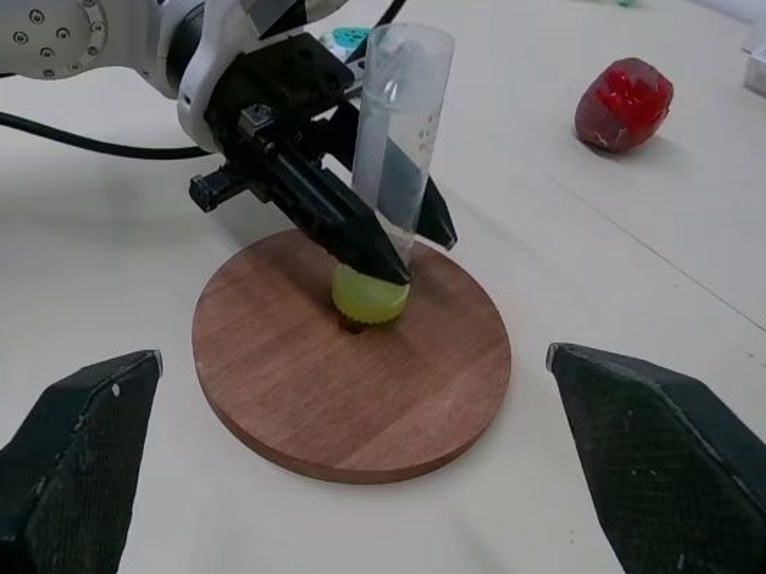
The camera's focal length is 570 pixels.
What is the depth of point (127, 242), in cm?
29.1
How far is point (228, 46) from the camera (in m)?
0.213
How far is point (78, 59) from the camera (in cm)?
25.3
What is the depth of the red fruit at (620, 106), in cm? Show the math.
Physical size: about 5.0 cm
Edge pixels: (595, 81), (650, 136)
Size in the image = sqrt((650 - 595)^2 + (136 - 81)^2) = 78 px
Depth = focal length * physical size / size in the image = 570 * 5.0 / 78 = 36.5 cm
